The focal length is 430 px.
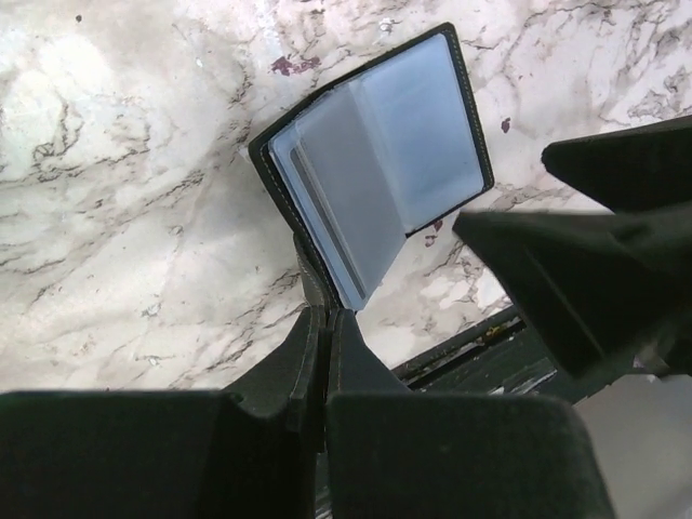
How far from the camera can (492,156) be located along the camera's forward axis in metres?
0.281

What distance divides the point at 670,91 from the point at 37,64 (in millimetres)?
420

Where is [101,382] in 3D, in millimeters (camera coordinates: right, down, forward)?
(-132, 62, 223)

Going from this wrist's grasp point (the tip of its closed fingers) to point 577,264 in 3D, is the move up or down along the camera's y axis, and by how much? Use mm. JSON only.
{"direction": "up", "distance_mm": 19}

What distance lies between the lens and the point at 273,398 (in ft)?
0.233

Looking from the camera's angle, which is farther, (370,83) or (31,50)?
(370,83)

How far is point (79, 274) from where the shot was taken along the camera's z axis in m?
0.202

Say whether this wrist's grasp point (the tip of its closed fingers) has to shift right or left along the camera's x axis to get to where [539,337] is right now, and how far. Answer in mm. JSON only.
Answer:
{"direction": "right", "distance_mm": 82}

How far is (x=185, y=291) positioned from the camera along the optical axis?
0.226 m

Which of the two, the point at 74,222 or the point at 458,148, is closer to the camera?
the point at 74,222

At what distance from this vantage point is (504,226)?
16.1 cm

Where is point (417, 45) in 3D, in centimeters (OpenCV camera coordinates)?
(3.8, -12.1, 23.2)

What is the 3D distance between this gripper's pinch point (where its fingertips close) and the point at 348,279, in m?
0.060

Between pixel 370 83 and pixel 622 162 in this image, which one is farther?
pixel 370 83

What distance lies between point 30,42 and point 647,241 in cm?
23.0

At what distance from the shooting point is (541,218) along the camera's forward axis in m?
0.150

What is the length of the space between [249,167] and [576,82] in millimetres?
234

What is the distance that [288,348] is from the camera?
102mm

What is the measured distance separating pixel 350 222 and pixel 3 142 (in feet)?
0.496

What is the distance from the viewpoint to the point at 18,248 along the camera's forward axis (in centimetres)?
18.8

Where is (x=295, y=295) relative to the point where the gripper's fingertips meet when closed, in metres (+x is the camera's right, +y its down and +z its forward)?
(-0.026, 0.000, 0.105)

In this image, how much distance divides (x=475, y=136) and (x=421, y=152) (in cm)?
4.1

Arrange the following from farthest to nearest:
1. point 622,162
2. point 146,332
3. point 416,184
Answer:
point 416,184 > point 146,332 > point 622,162

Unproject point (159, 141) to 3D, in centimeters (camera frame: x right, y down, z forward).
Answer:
(-8.9, -5.8, 19.7)

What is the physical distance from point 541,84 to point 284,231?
0.196 metres

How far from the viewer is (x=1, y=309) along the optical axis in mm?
193

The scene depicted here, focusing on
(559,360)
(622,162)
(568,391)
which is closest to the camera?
(559,360)
